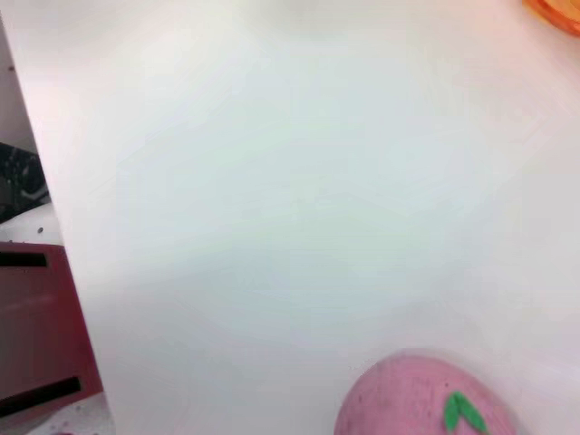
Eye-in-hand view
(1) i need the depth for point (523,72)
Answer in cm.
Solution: 22.8 centimetres.
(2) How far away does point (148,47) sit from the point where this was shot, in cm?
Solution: 26.7 centimetres.
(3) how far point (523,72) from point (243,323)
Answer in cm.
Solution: 15.9 centimetres.
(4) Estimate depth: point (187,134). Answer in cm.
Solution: 25.8 centimetres.
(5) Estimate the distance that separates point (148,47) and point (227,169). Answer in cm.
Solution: 7.3 centimetres.
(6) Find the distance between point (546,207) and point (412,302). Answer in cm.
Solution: 6.5 centimetres.
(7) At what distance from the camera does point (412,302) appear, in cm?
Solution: 22.8 centimetres.
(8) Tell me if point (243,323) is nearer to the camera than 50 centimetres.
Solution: Yes.
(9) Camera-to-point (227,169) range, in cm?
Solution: 25.2 centimetres.
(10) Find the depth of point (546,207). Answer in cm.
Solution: 22.1 centimetres.
